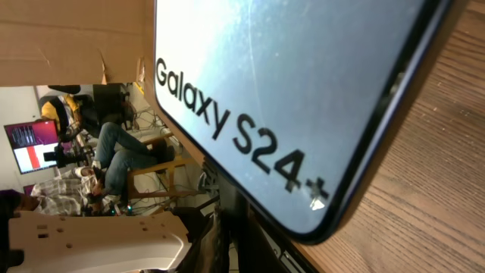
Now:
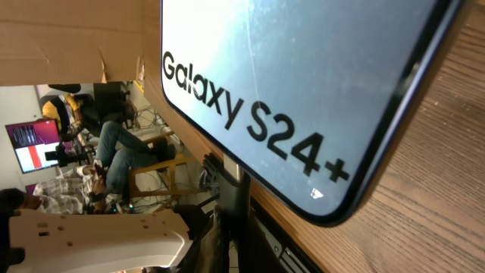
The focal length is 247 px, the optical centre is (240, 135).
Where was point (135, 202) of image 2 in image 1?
[133, 203]
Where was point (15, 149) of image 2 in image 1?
[13, 150]
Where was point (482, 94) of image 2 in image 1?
[480, 100]
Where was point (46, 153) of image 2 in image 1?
[45, 154]
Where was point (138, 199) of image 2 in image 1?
[136, 201]
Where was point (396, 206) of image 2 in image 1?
[395, 211]
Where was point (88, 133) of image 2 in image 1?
[87, 134]
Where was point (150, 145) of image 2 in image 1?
[149, 147]
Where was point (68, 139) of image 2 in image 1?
[67, 140]
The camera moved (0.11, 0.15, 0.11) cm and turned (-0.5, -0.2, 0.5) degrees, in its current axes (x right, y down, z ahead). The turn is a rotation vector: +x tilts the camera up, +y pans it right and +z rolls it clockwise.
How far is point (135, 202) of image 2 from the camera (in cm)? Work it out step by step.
Match in image 1: (133, 203)
Lens distortion: small
Corrected for the turn = (133, 203) rotated by (0.5, 0.2, -0.5) degrees = (135, 202)
Disparity in x = 135 - 135 = 0 px, too small to triangulate
Depth by eye ≈ 202.2 cm
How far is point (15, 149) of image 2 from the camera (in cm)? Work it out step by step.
Match in image 1: (13, 150)
Lens distortion: small
Corrected for the turn = (13, 150) rotated by (0.5, 0.2, -0.5) degrees = (15, 150)
Disparity in y = 150 - 149 = 1 px, too small to triangulate
Depth by eye ≈ 250.4 cm
